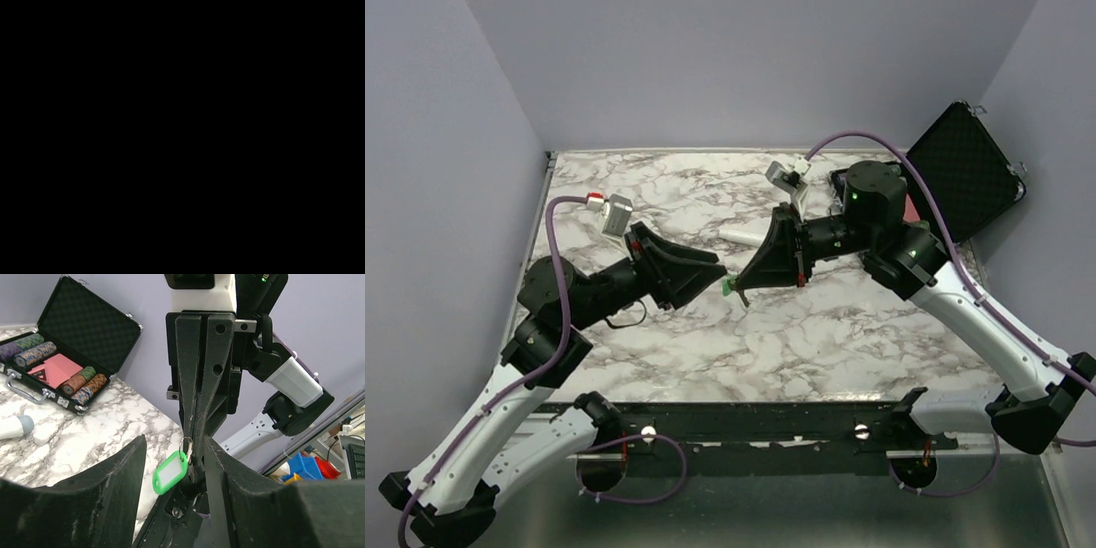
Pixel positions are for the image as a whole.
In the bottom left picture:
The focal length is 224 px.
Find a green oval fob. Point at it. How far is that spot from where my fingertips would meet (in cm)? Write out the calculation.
Where the fingertips would meet: pixel (174, 442), depth ≈ 14.9 cm
Green oval fob: pixel (171, 472), depth ≈ 16.9 cm
Forward = object depth - fingertip depth = 16.9 - 14.9 = 2.0 cm
Right of the fingertips ≈ -0.3 cm
Down from the fingertips ≈ 2.5 cm
Total distance = sqrt(forward^2 + right^2 + down^2) = sqrt(2.0^2 + (-0.3)^2 + 2.5^2) = 3.2 cm
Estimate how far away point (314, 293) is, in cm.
61.8
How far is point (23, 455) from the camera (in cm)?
48.5
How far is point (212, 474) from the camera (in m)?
0.110
